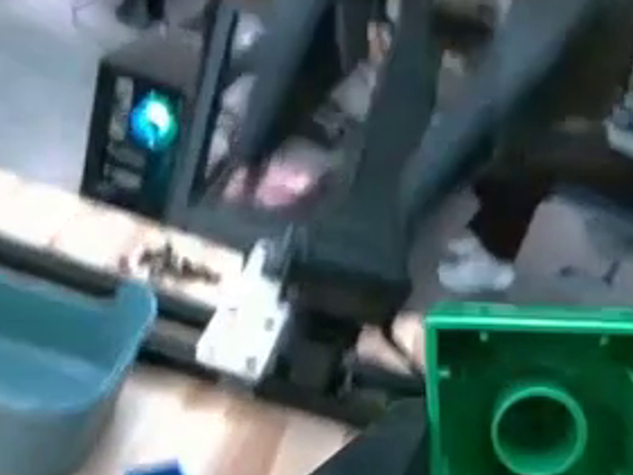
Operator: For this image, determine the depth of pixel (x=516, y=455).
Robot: Its depth is about 9.4 centimeters.
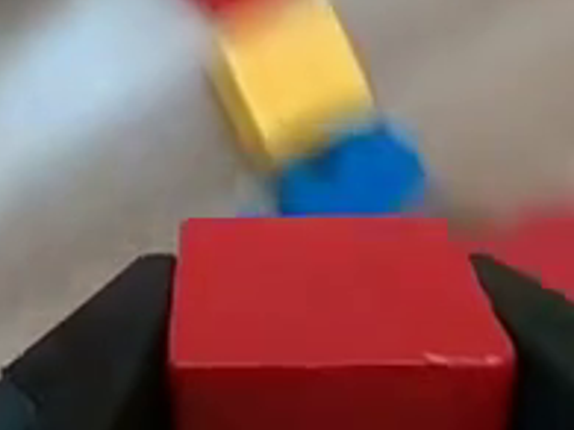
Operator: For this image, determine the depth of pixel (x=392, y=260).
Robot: Its depth is about 9.5 centimeters.
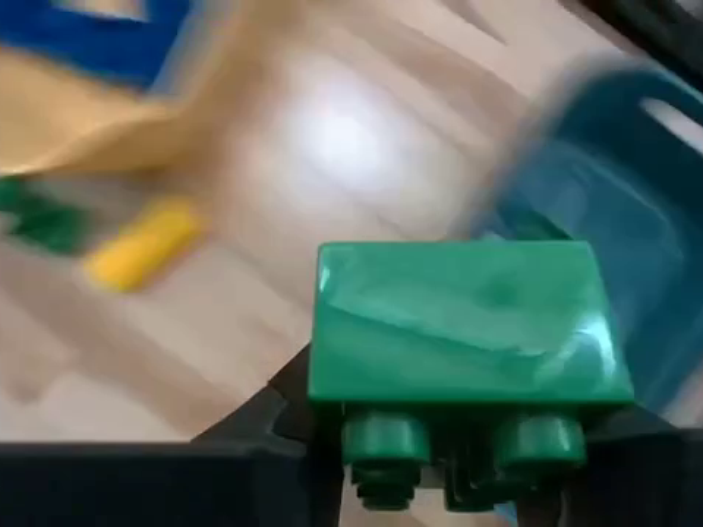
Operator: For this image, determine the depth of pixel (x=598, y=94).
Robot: Its depth is about 22.6 centimeters.
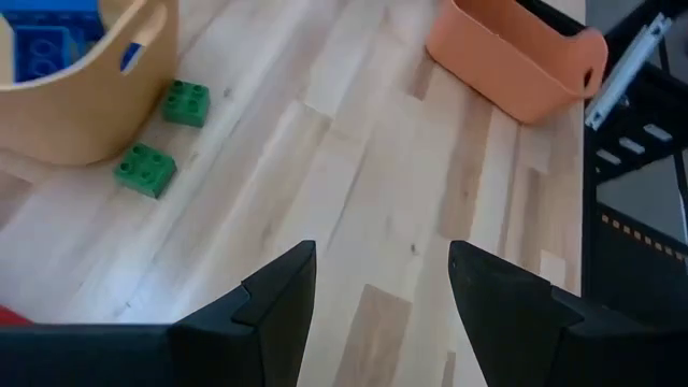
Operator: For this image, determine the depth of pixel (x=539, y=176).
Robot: Its depth is about 41.9 centimeters.
